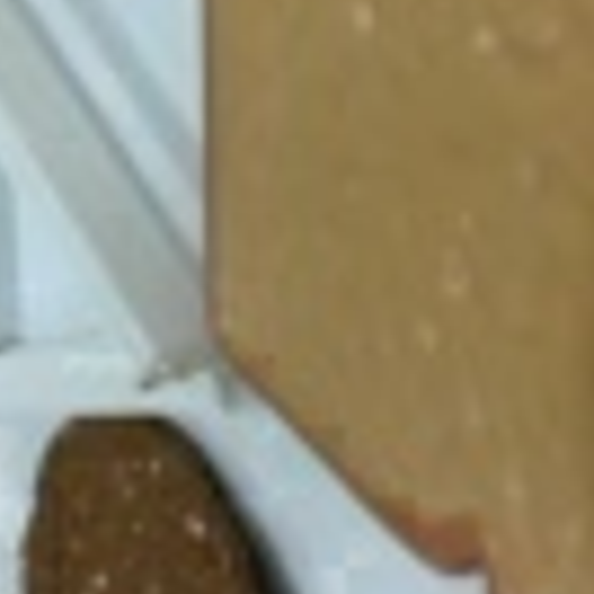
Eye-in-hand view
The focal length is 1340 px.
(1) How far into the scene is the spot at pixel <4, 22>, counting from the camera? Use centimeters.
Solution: 17.3 centimeters.
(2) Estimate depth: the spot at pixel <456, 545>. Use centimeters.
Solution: 11.5 centimeters.
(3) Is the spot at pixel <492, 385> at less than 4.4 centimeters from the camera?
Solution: No.
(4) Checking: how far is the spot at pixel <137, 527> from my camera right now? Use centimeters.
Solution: 20.2 centimeters.
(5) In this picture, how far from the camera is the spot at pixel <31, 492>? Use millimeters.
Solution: 245 millimeters.
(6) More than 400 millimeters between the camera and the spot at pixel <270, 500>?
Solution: No.
